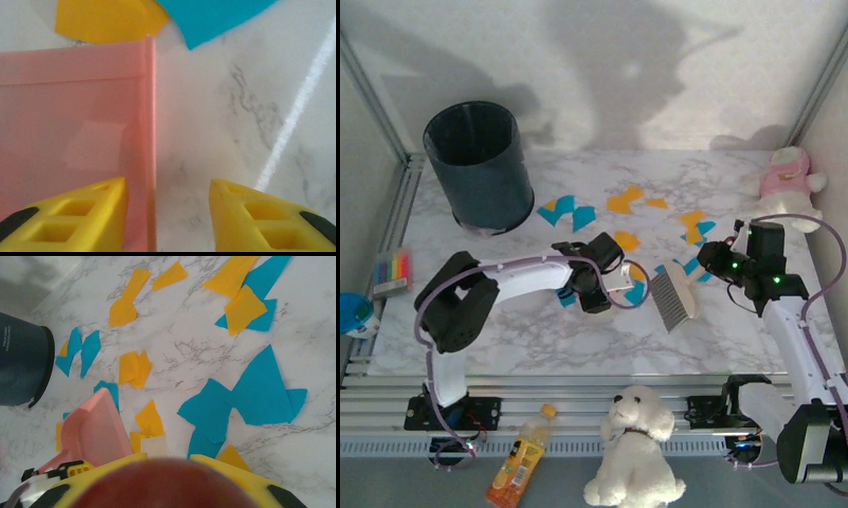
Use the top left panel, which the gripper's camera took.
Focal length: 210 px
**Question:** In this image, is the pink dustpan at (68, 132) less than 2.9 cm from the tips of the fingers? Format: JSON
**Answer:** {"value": false}

